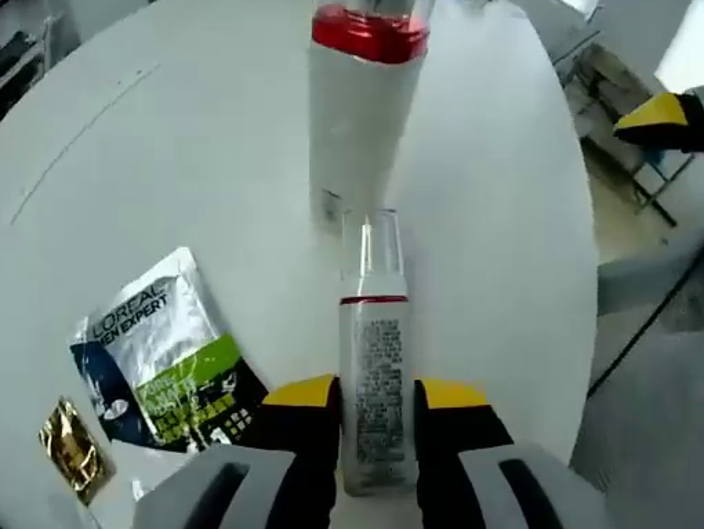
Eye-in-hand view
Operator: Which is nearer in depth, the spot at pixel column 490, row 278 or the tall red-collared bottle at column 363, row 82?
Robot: The nearer one is the tall red-collared bottle at column 363, row 82.
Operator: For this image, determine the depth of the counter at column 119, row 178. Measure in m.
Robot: Somewhere near 0.188 metres.
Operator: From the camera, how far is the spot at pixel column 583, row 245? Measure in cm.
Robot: It's roughly 21.4 centimetres from the lens.
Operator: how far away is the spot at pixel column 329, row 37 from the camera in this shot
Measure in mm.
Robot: Looks like 76 millimetres.
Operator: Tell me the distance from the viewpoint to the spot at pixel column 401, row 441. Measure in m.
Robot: The camera is 0.096 metres from the spot at pixel column 401, row 441.
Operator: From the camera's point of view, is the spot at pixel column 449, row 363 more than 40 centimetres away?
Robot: no
